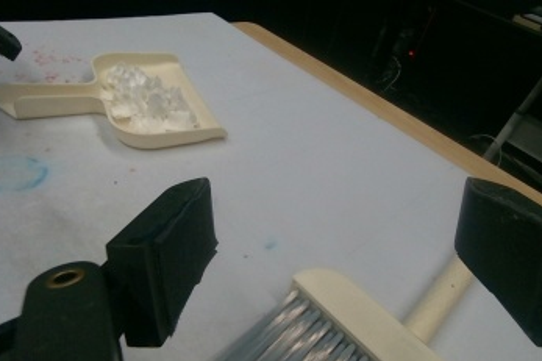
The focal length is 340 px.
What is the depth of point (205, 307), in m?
0.22
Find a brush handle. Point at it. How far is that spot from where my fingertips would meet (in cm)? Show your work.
Where the fingertips would meet: at (335, 207), depth ≈ 11.2 cm
Brush handle: at (425, 319), depth ≈ 24.8 cm
Forward = object depth - fingertip depth = 24.8 - 11.2 = 13.6 cm
Right of the fingertips ≈ 7.7 cm
Down from the fingertips ≈ 9.1 cm
Straight-line distance = sqrt(forward^2 + right^2 + down^2) = sqrt(13.6^2 + 7.7^2 + 9.1^2) = 18.1 cm
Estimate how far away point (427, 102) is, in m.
1.86
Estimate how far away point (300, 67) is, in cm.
57.3
